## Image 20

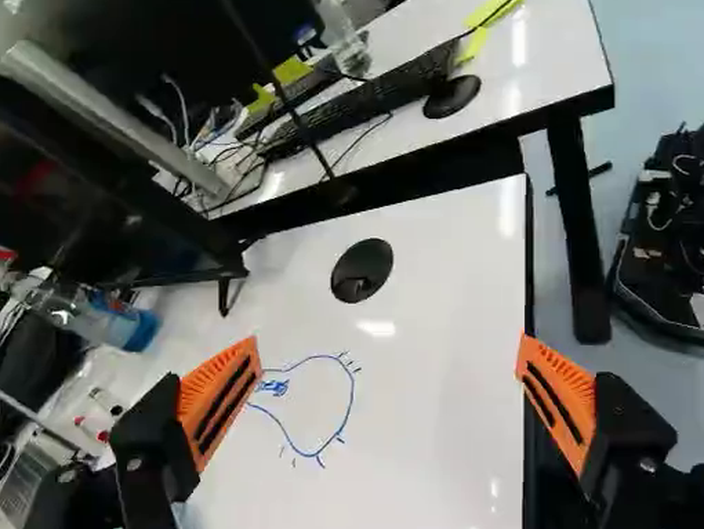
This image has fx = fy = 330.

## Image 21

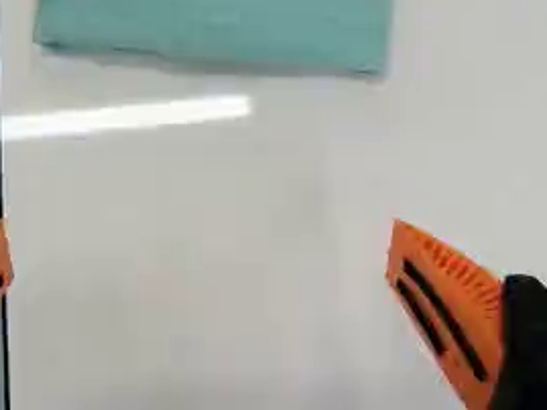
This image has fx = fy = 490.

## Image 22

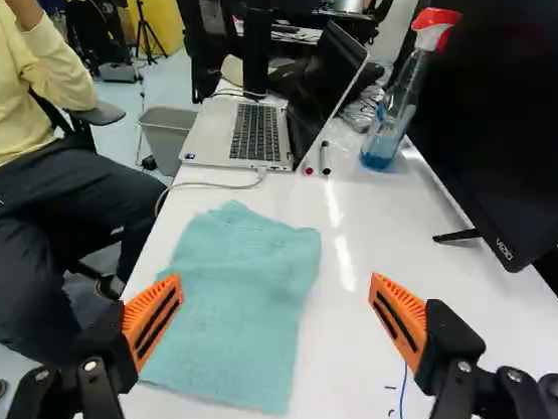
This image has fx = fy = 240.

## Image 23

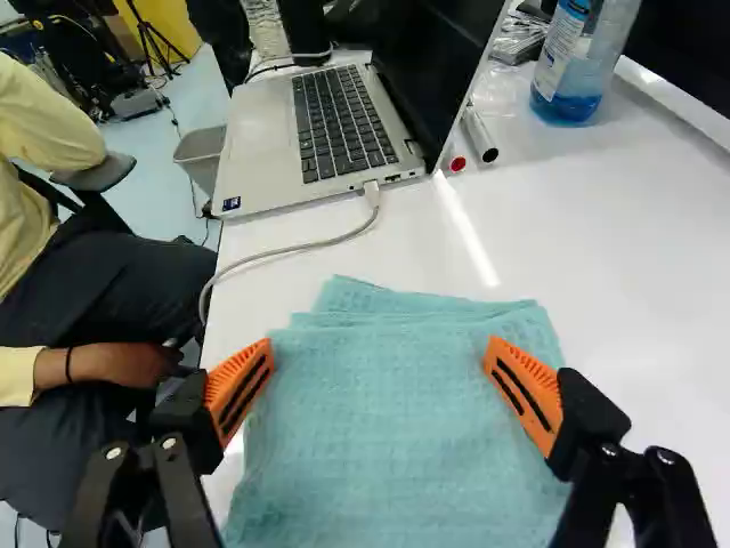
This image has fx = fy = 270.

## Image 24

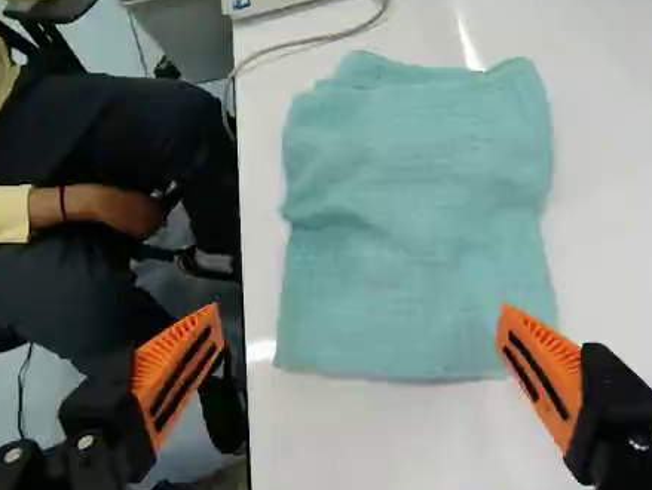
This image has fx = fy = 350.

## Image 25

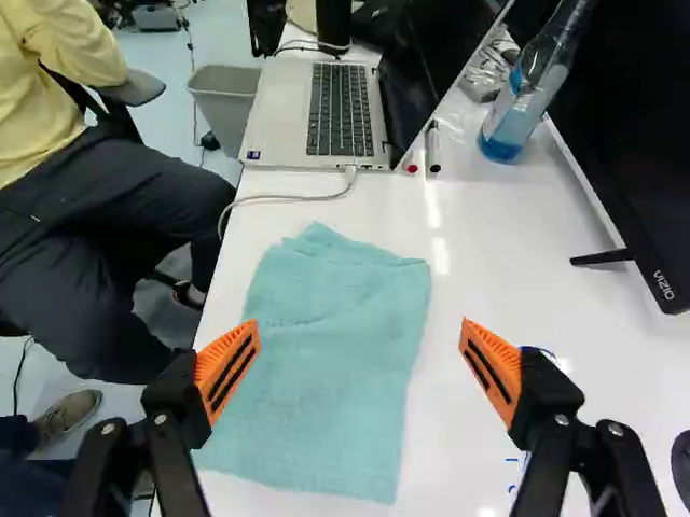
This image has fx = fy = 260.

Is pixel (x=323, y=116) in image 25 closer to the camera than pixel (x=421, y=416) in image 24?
No.
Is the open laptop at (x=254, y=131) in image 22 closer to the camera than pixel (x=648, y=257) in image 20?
Yes.
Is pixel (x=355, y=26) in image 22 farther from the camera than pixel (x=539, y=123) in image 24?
Yes.
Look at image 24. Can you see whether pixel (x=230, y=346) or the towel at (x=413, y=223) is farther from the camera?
pixel (x=230, y=346)
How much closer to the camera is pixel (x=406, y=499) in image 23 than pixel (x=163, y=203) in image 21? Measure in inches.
3
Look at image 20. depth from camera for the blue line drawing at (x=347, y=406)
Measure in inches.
12
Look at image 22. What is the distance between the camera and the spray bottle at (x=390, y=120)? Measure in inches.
19
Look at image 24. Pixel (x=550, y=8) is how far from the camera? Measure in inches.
12
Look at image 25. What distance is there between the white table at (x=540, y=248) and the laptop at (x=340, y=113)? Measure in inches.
15
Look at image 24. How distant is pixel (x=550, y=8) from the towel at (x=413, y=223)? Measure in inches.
10
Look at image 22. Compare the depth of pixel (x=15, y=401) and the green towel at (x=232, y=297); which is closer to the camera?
pixel (x=15, y=401)
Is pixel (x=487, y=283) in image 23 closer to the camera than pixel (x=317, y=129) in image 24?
Yes.
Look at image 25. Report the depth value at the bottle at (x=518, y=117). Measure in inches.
15
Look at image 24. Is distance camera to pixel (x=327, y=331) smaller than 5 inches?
No.
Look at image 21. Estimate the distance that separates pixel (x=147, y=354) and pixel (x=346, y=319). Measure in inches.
3
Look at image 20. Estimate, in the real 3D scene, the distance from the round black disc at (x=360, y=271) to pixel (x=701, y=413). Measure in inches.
35
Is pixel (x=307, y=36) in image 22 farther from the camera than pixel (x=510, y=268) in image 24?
Yes.
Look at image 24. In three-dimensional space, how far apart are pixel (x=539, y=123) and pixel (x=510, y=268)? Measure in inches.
4
